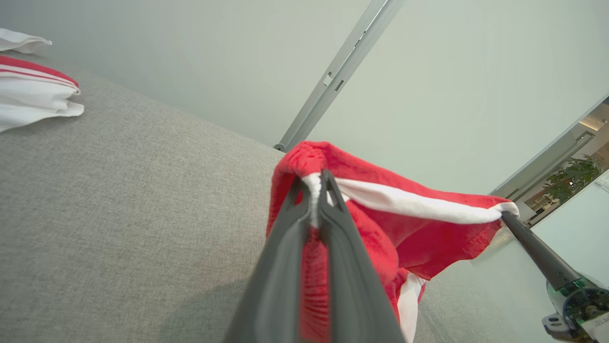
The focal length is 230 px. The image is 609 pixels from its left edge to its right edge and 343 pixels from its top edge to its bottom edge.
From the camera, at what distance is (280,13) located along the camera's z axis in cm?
52.4

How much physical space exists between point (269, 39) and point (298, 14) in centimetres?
8.9

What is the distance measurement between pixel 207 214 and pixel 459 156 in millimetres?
1006

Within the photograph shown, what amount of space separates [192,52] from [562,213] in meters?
4.592

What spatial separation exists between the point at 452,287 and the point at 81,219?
50.4 centimetres

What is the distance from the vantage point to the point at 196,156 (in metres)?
0.275

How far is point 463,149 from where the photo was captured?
90.2 cm

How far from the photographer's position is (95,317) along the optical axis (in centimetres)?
12.6

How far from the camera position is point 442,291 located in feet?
1.176

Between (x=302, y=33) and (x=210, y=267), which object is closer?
(x=210, y=267)

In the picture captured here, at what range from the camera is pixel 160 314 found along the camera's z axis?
145mm

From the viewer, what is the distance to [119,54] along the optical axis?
0.506 m

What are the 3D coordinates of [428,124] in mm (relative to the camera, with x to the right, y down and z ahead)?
(434, -139, 802)

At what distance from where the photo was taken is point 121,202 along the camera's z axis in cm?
18.2

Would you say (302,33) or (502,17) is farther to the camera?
(502,17)

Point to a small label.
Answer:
(599, 323)

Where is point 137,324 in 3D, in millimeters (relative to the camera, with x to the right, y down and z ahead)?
(-101, 98, 135)

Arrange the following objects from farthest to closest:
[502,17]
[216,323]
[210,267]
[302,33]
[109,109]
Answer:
[502,17] → [302,33] → [109,109] → [210,267] → [216,323]
